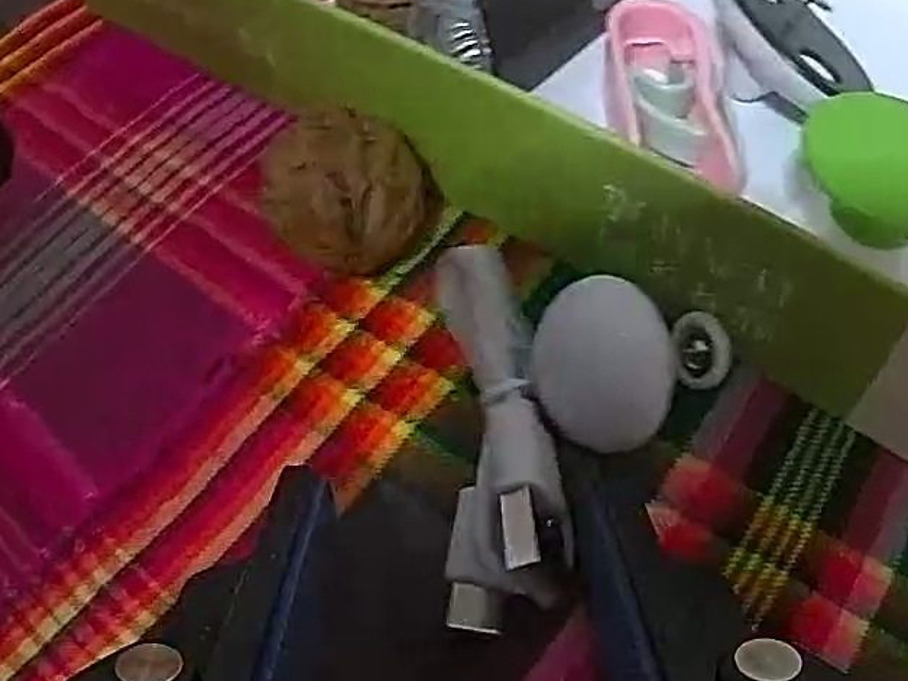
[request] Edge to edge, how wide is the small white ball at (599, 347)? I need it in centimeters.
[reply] 2.2cm
